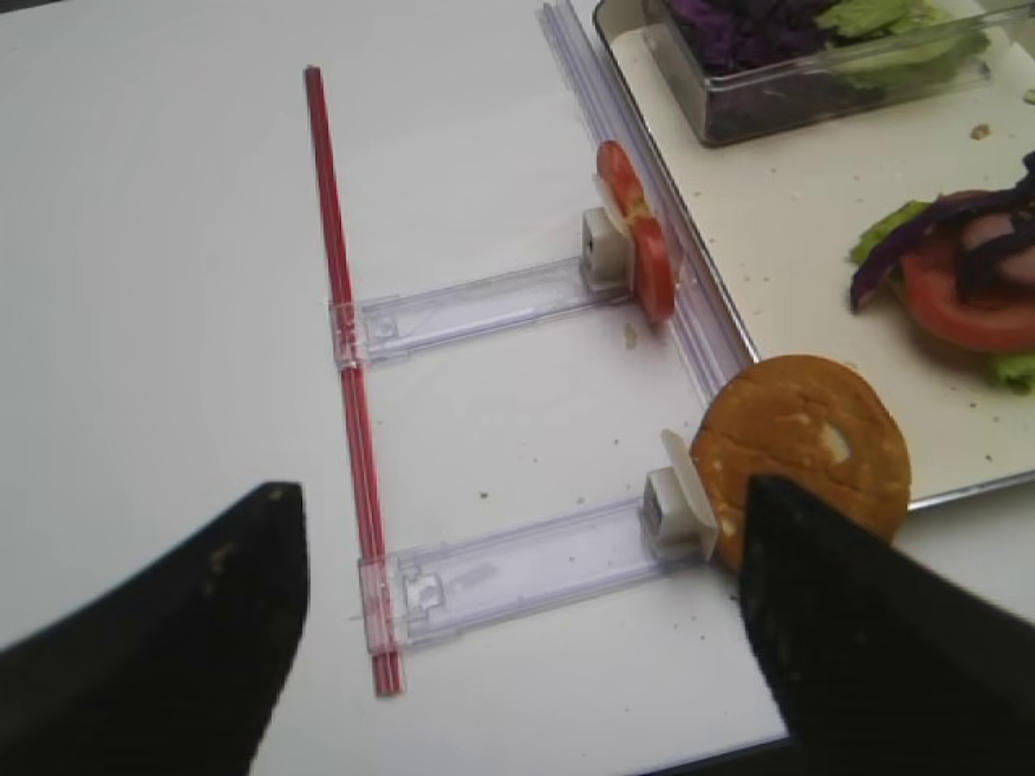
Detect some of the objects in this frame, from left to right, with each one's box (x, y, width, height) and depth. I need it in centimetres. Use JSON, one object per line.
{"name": "red rod", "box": [304, 66, 99, 631], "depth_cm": 31.7}
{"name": "clear plastic rail", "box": [332, 257, 297, 112], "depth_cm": 40.9}
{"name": "clear plastic rail", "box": [361, 500, 342, 155], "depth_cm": 33.1}
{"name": "clear plastic rail", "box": [537, 0, 217, 404], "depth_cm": 38.2}
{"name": "white tray", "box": [595, 0, 440, 508], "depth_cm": 42.3}
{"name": "tomato slice", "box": [597, 141, 51, 79], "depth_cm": 37.3}
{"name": "tomato slice", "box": [631, 217, 43, 106], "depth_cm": 35.1}
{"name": "clear plastic container", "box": [642, 0, 393, 147], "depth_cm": 45.3}
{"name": "purple cabbage", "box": [670, 0, 163, 76], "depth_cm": 47.4}
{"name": "brown bun", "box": [691, 356, 219, 215], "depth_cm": 29.5}
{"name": "green lettuce", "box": [839, 31, 151, 58], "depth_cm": 44.8}
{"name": "purple cabbage", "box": [849, 152, 186, 158], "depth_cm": 33.8}
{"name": "tomato slice", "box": [901, 234, 134, 120], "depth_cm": 33.3}

